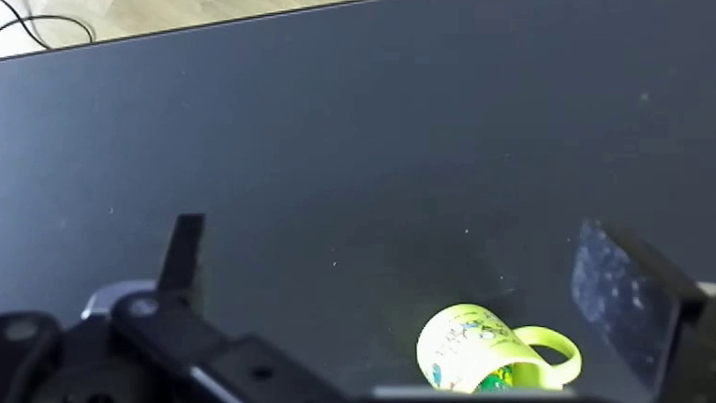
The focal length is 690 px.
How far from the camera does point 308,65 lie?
535 mm

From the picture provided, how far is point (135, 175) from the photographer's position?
520 mm

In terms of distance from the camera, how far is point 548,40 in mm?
590

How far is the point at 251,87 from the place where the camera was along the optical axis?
1.728 ft

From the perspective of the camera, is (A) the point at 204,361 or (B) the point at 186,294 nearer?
(A) the point at 204,361

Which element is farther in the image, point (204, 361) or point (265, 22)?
point (265, 22)

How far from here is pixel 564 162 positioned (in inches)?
24.82

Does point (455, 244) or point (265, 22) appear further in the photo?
point (455, 244)

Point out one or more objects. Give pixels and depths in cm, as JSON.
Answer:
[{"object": "yellow-green cylindrical mug", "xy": [460, 348], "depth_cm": 59.1}]

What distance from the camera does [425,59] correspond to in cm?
56.3

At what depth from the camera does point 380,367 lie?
643 millimetres

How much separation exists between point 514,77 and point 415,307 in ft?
0.71

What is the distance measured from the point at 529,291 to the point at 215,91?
34.5 centimetres

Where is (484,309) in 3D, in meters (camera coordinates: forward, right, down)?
(0.647, 0.112, 0.097)

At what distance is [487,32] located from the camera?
0.57m

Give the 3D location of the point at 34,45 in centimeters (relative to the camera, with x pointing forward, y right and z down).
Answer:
(116.6, -58.3, -28.1)

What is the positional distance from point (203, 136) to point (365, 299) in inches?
8.11

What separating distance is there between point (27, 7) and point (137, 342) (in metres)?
1.23
